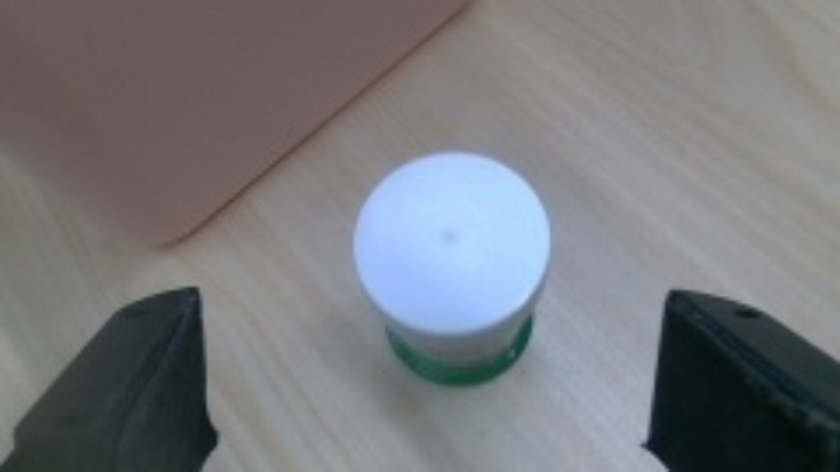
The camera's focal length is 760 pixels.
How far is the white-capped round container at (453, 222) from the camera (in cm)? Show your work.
Physical size ~ 3.9 cm
Opposite edges: (377, 307), (549, 221)
Size in pixels = sqrt((549 - 377)**2 + (307 - 221)**2) = 192 px
Distance from the camera = focal length * physical size / size in pixels = 760 * 3.9 / 192 = 15.4 cm
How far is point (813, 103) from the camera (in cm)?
21.1
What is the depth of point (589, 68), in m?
0.23
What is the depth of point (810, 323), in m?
0.19
